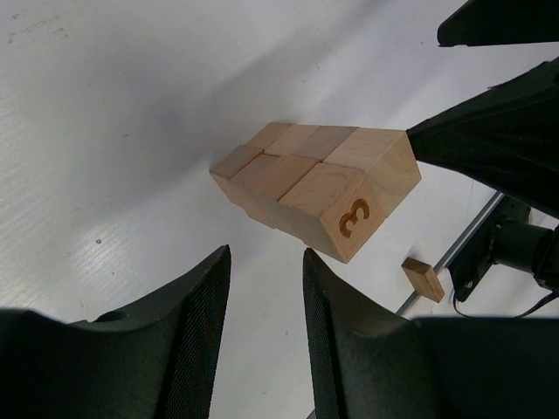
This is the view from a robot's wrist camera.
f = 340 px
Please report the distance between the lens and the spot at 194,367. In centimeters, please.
Its depth is about 8.9 centimeters.
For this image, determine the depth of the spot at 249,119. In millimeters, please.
238 millimeters or so.
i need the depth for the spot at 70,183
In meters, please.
That's 0.187 meters.
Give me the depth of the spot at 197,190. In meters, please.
I'd estimate 0.229 meters.
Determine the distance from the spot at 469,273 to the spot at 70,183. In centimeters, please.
I'd say 47.0 centimeters.
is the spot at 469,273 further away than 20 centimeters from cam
Yes.
